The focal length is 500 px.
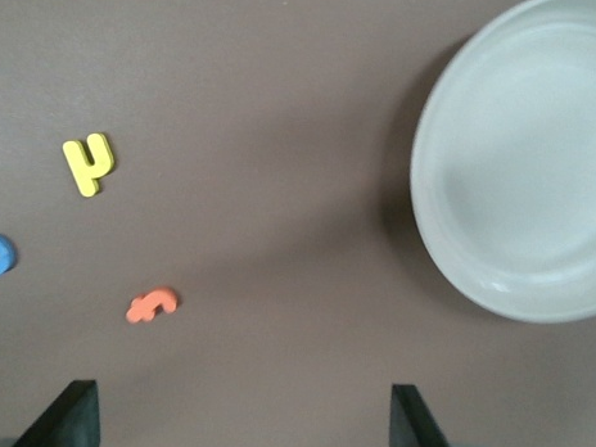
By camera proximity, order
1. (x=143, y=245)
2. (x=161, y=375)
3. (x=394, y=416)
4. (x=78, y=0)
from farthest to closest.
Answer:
(x=161, y=375)
(x=143, y=245)
(x=78, y=0)
(x=394, y=416)

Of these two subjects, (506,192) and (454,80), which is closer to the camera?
(454,80)

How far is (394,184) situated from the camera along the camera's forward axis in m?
0.32

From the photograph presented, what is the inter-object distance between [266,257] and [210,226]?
4.1 centimetres

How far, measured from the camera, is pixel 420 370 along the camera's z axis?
0.35 m

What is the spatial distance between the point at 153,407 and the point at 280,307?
111 mm

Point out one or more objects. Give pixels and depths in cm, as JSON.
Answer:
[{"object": "beige plate", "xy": [561, 148], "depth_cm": 31.6}]

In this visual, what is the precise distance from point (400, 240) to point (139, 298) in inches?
6.69

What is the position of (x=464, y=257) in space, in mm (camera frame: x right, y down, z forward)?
(106, 22, 322)

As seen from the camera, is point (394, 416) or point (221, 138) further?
point (221, 138)

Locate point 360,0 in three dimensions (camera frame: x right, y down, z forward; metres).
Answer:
(0.036, -0.129, 0.285)

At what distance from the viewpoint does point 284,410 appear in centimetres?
34.6

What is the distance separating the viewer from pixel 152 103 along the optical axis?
0.937 ft

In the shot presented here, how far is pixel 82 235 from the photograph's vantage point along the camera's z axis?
30.0 cm

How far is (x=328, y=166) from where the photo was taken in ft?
1.01

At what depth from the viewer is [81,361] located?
32.0 cm

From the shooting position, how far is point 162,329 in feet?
1.05

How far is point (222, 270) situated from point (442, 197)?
0.14 metres
